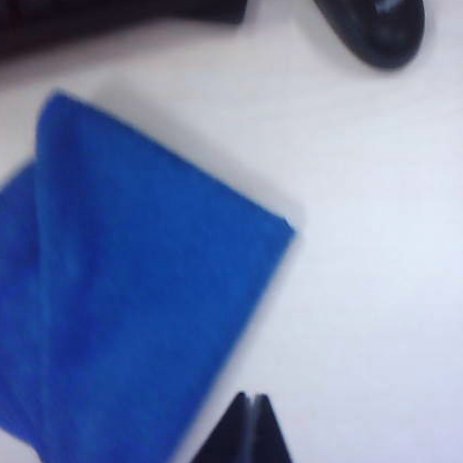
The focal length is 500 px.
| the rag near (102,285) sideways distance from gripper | 4 in left |
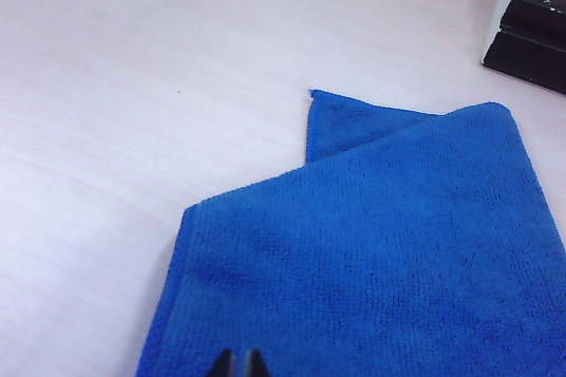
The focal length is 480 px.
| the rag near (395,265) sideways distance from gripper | 2 in right |
